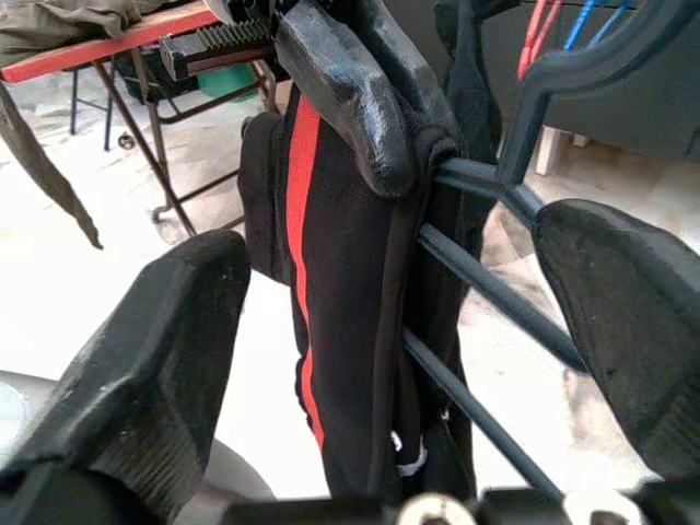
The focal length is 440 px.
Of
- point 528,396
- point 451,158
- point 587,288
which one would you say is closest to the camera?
point 587,288

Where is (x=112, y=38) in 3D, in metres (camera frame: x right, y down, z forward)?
(-0.349, -0.316, 0.633)

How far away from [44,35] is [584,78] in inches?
29.46

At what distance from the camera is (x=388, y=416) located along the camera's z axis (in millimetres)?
175

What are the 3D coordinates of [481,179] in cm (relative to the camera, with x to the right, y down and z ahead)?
(3.5, -2.0, 11.8)

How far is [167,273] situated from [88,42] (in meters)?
0.725

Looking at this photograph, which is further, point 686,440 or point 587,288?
point 587,288

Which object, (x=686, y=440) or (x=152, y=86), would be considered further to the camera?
(x=152, y=86)

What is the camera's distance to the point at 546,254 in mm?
98

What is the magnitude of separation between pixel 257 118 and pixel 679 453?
235 mm

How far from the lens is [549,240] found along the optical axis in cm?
9.5

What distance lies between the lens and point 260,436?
0.844 m

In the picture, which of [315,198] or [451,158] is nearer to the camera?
[451,158]

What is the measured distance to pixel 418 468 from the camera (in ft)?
0.647

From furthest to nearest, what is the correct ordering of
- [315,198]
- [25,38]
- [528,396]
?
[528,396]
[25,38]
[315,198]

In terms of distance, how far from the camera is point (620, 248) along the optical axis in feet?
0.236

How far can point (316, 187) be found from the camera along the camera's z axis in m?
0.182

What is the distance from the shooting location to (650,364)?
66 mm

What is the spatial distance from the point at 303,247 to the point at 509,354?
31.72 inches

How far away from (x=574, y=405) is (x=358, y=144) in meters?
0.854

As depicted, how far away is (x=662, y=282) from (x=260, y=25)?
0.154m

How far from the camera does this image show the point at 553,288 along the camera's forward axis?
97 mm

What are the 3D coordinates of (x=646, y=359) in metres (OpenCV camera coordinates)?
(0.045, 0.016, 0.067)
